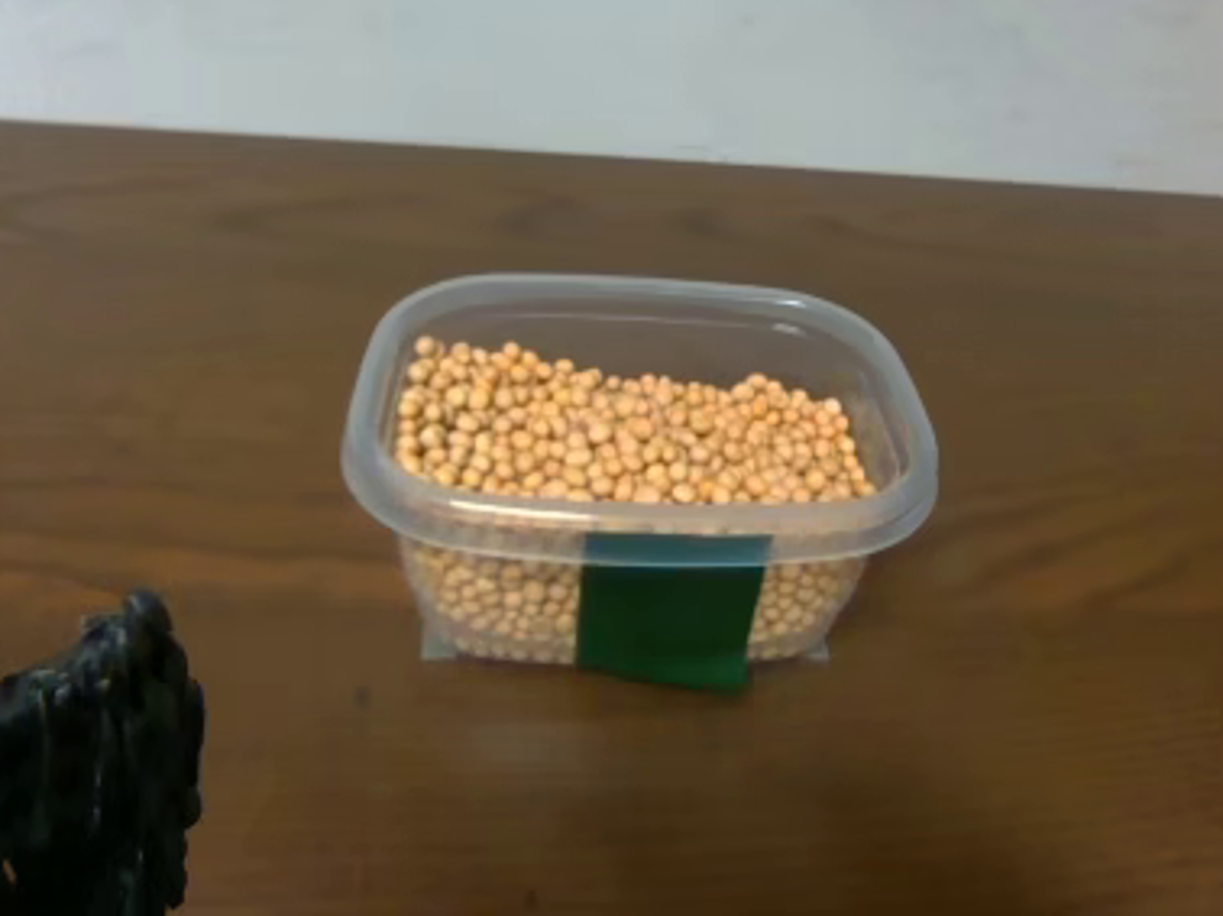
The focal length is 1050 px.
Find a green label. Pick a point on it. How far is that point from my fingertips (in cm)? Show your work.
Where the fingertips would meet: at (690, 714), depth ≈ 9.5 cm
Green label: at (671, 587), depth ≈ 26.9 cm
Forward = object depth − fingertip depth = 26.9 − 9.5 = 17.4 cm
Right of the fingertips ≈ -0.5 cm
Down from the fingertips ≈ 3.1 cm
Total distance = √(forward² + right² + down²) = √(17.4² + (-0.5)² + 3.1²) = 17.7 cm
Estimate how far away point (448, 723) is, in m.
0.282
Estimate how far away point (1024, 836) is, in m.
0.270
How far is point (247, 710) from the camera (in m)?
0.278
